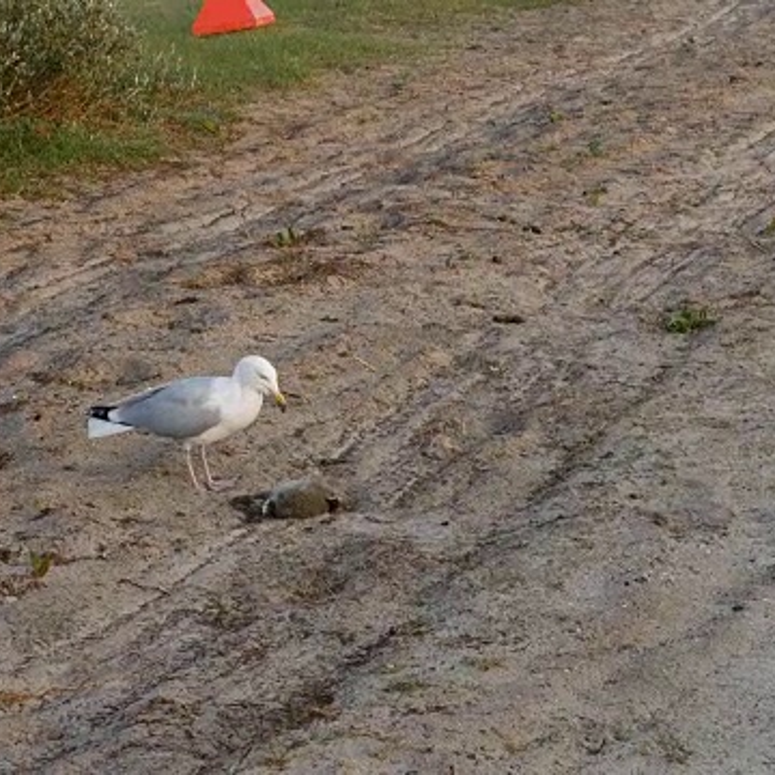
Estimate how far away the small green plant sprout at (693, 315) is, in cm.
810.9
